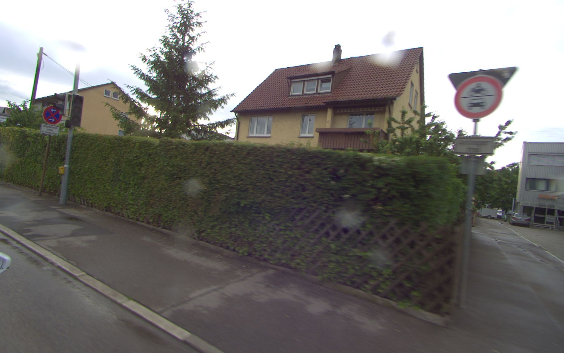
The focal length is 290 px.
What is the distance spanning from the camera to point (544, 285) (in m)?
6.30

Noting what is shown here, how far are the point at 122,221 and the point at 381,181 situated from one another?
250 inches

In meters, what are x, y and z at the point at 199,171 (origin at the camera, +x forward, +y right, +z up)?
(5.76, -1.66, 0.24)

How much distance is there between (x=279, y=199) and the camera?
15.6 feet

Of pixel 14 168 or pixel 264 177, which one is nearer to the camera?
pixel 264 177

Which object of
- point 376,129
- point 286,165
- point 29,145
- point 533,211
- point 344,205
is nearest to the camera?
point 344,205

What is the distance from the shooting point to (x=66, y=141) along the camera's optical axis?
9071 millimetres

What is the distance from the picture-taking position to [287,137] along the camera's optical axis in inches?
785

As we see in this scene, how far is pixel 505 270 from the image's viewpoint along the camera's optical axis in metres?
7.33

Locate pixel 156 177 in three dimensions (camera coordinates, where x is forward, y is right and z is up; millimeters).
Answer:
(6604, -2894, 144)

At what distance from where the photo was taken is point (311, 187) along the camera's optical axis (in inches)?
175

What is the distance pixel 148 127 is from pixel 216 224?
829cm

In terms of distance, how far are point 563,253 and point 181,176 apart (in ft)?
54.8

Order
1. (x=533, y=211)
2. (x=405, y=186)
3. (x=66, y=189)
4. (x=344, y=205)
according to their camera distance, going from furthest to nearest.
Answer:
(x=533, y=211), (x=66, y=189), (x=344, y=205), (x=405, y=186)

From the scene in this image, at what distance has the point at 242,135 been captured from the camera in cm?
2229

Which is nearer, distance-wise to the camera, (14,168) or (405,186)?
(405,186)

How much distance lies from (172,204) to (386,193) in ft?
14.8

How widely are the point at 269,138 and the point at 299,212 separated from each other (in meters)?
16.7

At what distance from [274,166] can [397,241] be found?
2.15 metres

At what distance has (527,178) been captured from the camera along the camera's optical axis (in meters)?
39.6

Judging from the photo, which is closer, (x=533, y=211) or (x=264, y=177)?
(x=264, y=177)

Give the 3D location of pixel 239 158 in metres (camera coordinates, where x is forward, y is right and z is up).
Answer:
(5.20, -0.79, 0.45)

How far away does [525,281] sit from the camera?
644 centimetres
